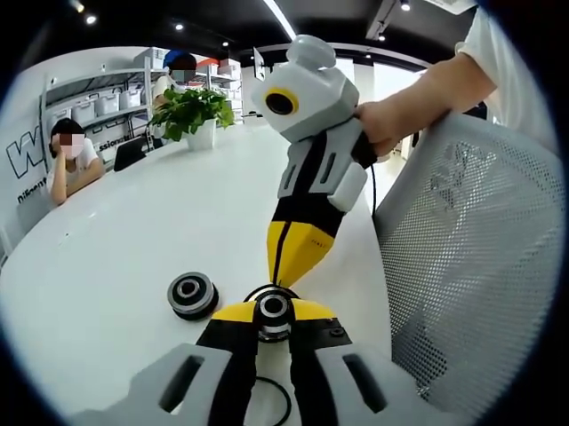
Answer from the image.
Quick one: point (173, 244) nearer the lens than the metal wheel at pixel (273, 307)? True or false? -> False.
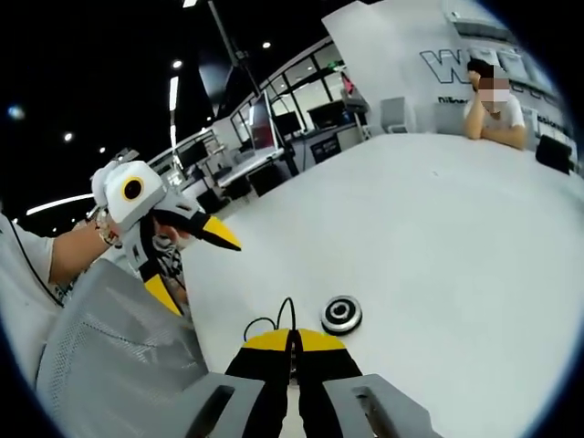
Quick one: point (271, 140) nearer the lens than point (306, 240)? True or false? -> False.
